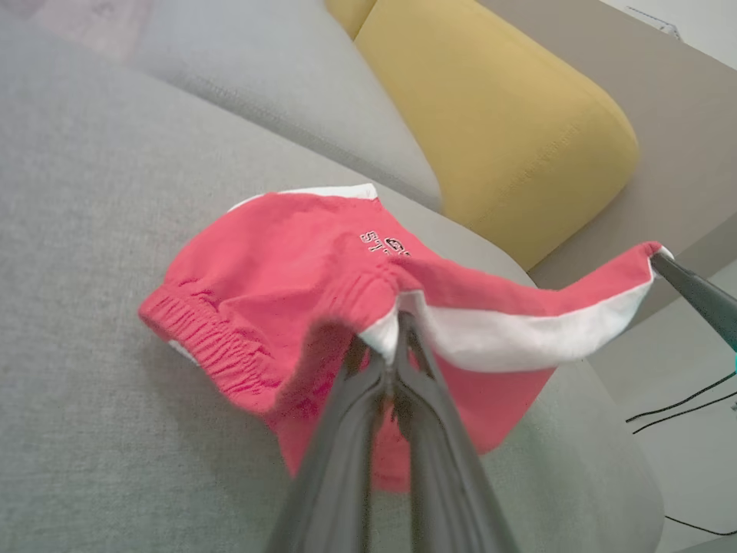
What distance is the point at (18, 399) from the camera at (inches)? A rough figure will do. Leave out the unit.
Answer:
6
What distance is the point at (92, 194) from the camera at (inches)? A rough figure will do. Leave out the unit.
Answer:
8
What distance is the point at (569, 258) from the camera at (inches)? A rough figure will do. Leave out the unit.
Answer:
36
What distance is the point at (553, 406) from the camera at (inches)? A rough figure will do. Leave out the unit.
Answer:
15
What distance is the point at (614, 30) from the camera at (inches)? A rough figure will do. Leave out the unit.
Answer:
38
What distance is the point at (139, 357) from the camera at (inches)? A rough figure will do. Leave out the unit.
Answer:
7
